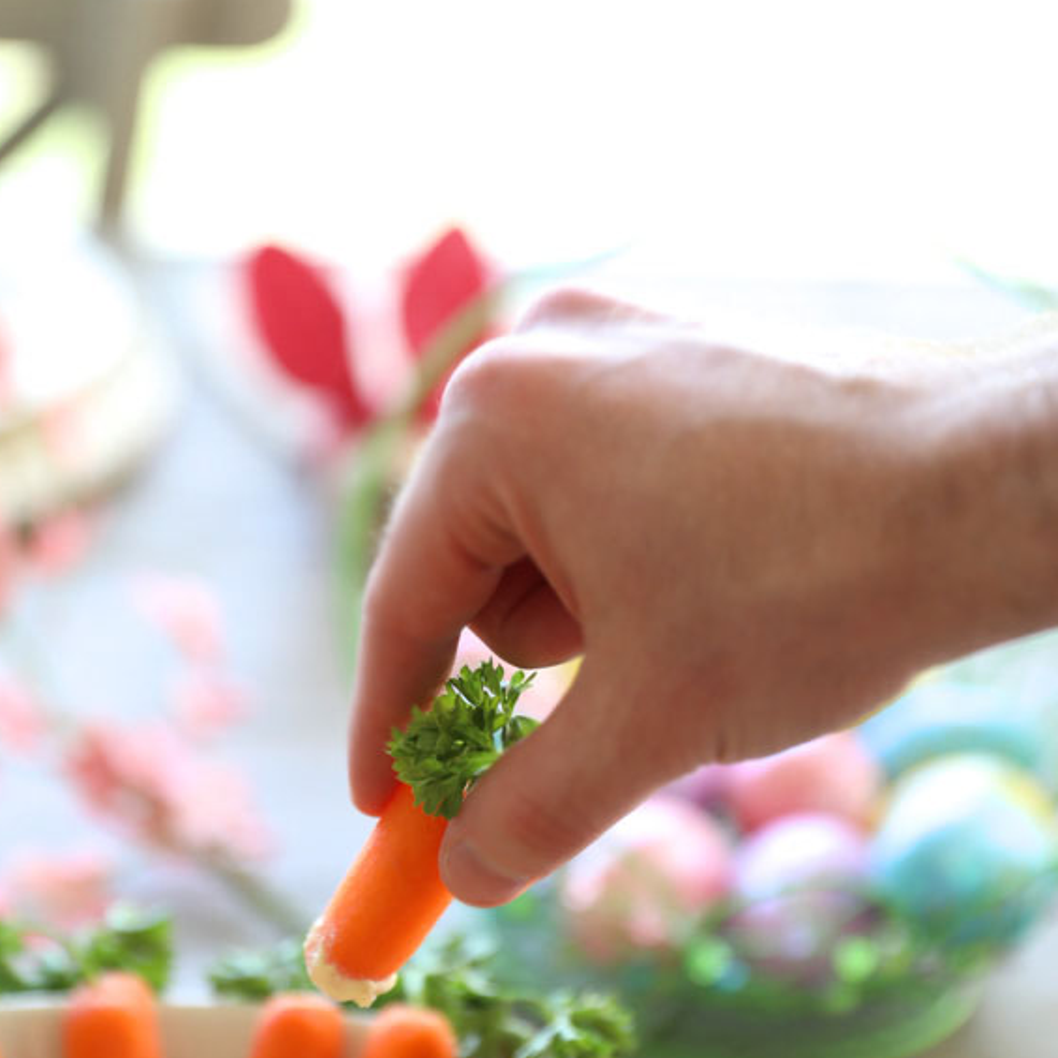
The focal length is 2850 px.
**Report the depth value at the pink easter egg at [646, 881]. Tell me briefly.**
Maybe 737 millimeters.

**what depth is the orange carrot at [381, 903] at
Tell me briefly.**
I'd say 560 millimeters.

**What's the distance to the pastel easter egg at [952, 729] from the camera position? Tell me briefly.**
Its depth is about 819 millimeters.

